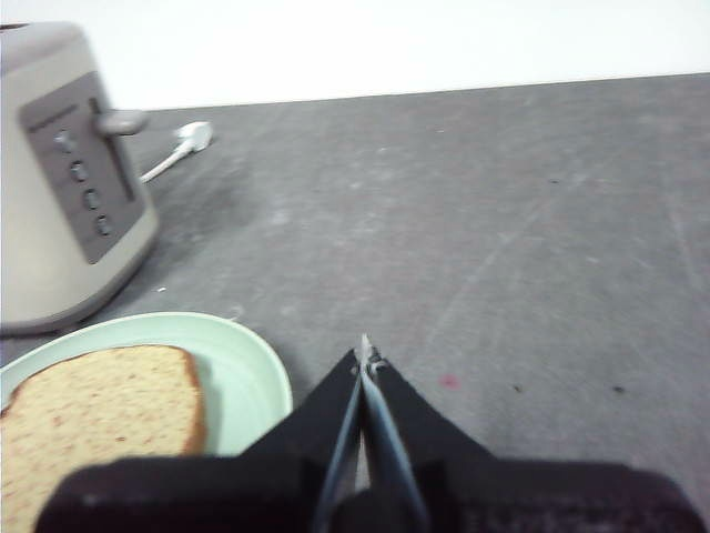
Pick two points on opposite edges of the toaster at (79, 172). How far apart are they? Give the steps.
True size ≈ 20.1 cm
Edge pixels: (79, 29), (79, 319)
Size in pixels = 319 - 29 = 290 px
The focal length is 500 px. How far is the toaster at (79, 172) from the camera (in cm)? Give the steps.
Distance = focal length · true size / size in pixels = 500 · 20.1 / 290 = 34.7 cm
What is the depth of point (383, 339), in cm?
31.9
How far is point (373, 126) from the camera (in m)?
0.635
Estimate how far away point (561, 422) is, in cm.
25.1
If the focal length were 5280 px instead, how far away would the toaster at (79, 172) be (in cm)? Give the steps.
Distance = focal length · true size / size in pixels = 5280 · 20.1 / 290 = 366.0 cm
